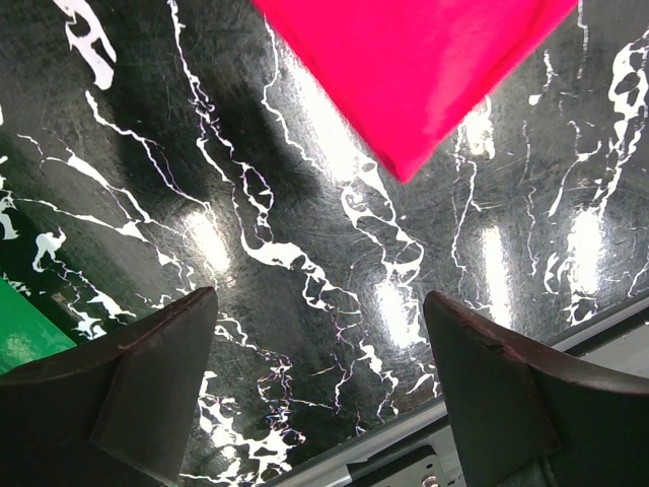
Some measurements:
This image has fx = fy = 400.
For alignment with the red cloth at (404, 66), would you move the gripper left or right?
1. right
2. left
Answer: 1
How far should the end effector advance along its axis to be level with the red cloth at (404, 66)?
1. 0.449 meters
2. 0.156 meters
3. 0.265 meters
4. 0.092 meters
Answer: 4
